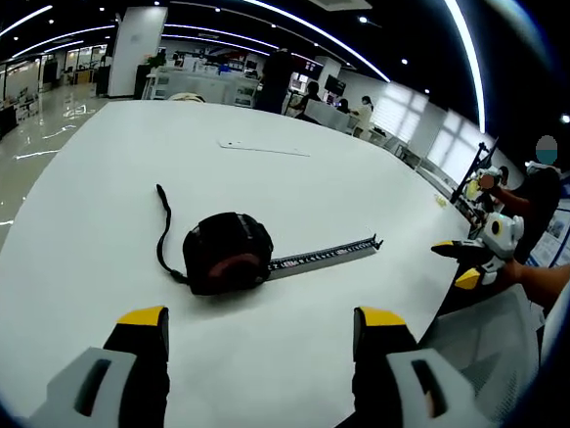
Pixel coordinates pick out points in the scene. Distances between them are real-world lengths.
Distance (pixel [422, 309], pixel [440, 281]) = 0.16 m
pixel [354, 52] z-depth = 4.00 m
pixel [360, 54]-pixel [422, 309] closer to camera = pixel [422, 309]
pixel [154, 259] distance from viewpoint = 0.20 m
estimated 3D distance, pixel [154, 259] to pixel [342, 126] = 2.35 m
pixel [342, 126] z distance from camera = 2.14 m
